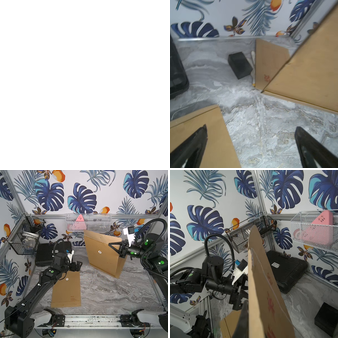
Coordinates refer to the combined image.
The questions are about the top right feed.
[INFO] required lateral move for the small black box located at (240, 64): left
